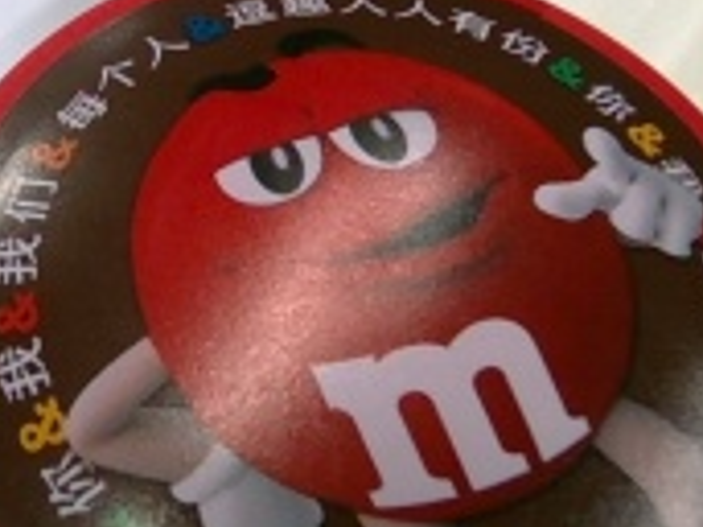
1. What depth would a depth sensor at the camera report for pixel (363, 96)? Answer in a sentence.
Relative to the camera, pixel (363, 96) sits at a depth of 8.5 centimetres.
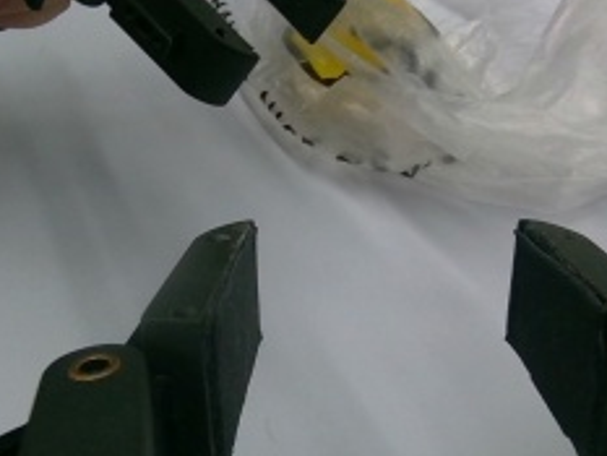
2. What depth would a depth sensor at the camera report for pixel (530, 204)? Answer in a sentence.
Relative to the camera, pixel (530, 204) sits at a depth of 22.5 centimetres.
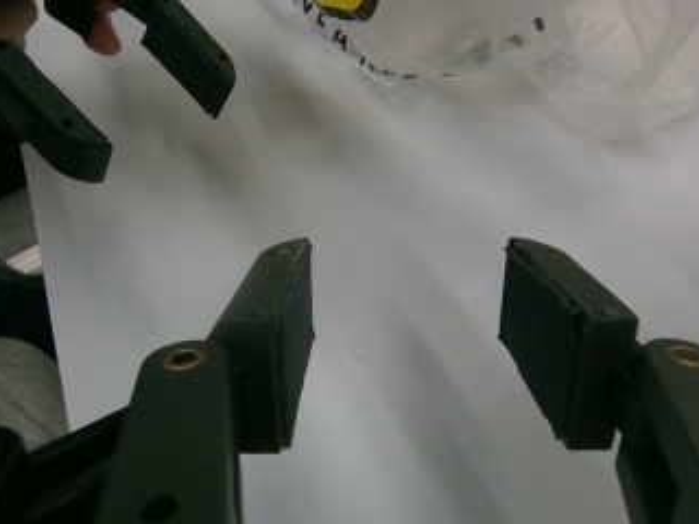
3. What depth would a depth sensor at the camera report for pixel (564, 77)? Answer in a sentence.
Relative to the camera, pixel (564, 77) sits at a depth of 16.9 centimetres.
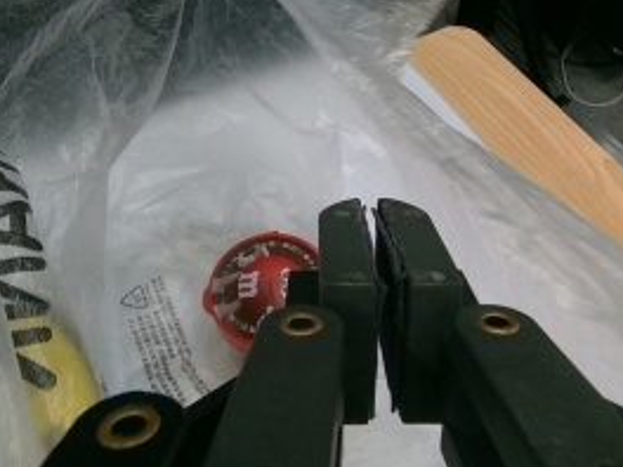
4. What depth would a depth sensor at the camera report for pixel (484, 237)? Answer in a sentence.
Relative to the camera, pixel (484, 237) sits at a depth of 34.9 centimetres.
